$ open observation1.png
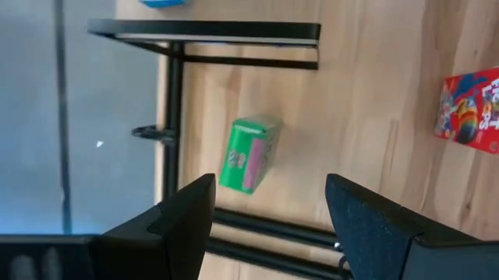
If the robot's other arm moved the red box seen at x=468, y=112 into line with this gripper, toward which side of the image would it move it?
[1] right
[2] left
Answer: [2]
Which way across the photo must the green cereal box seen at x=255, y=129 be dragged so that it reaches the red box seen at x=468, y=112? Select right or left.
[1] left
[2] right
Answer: [2]
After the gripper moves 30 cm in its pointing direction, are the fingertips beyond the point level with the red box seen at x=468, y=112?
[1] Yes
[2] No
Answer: [1]
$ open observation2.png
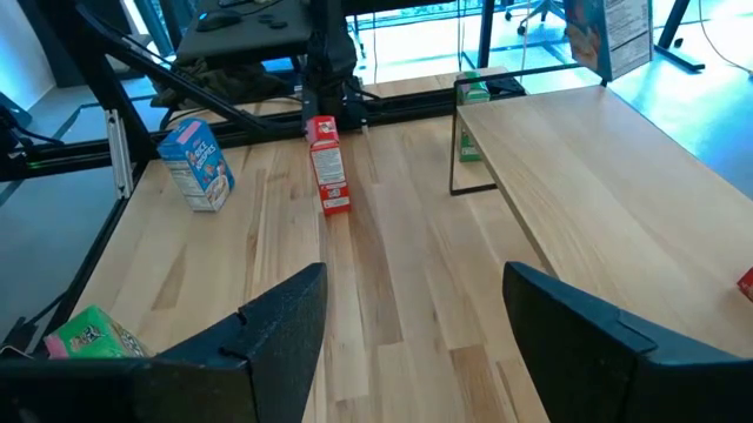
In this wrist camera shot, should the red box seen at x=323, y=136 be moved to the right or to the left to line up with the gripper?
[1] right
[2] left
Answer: [1]
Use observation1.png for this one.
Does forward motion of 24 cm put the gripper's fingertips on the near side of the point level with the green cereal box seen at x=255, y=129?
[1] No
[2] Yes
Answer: [1]
